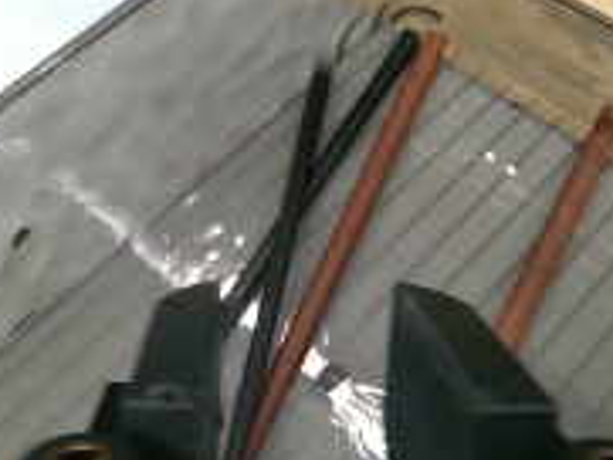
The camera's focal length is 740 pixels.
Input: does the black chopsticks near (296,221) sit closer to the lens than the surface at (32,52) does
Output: yep
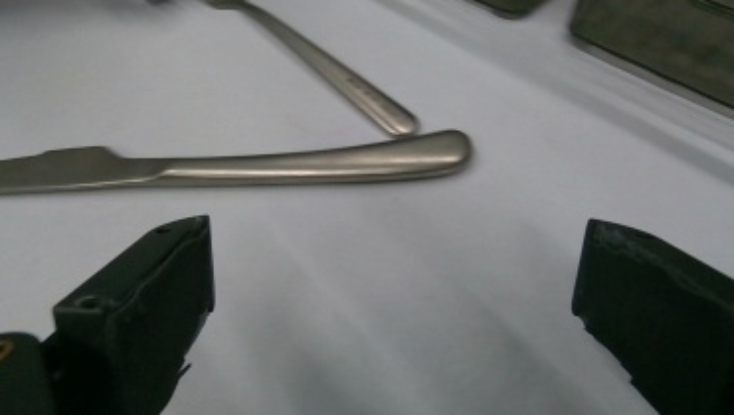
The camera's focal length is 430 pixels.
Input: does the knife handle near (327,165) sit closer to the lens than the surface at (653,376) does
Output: nope
